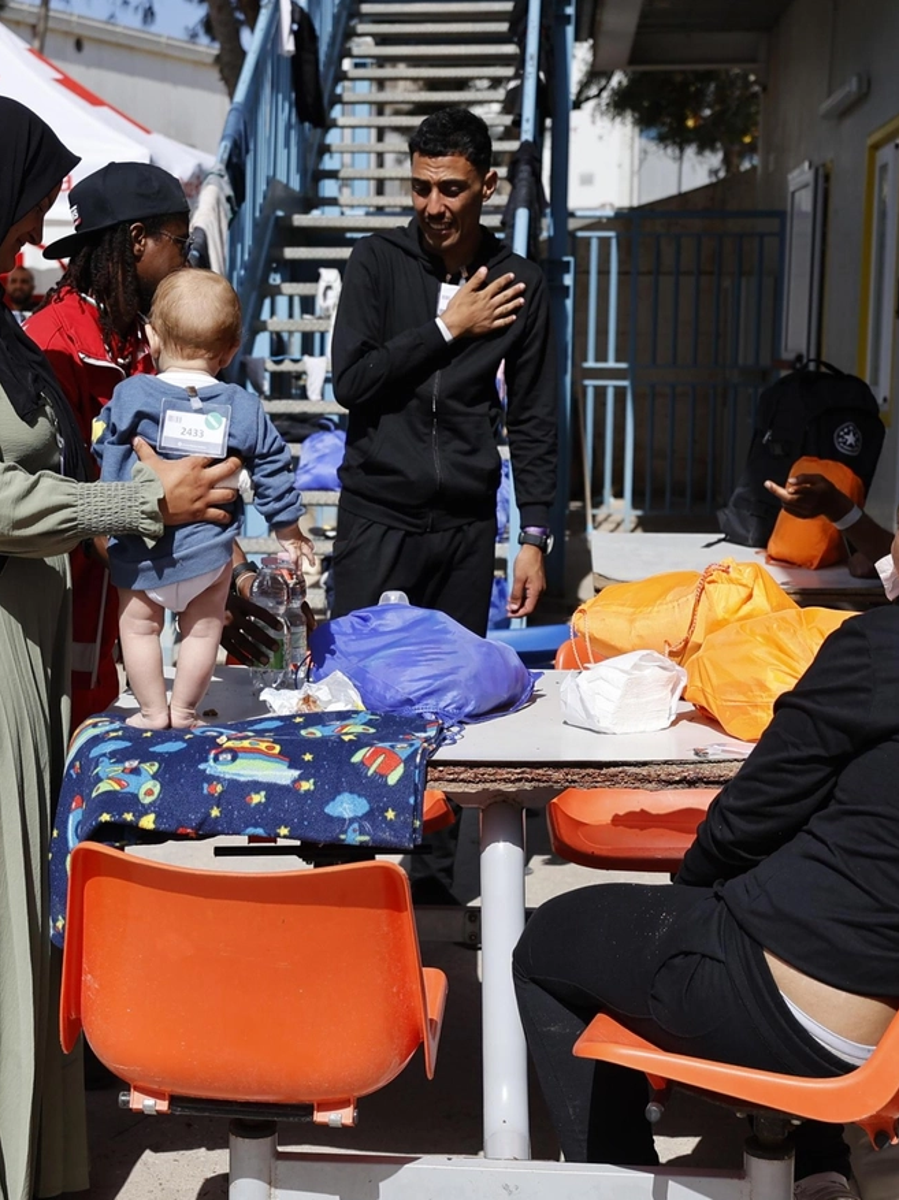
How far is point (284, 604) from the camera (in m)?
3.22
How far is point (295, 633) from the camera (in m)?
3.19
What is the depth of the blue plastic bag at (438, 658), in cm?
301.6
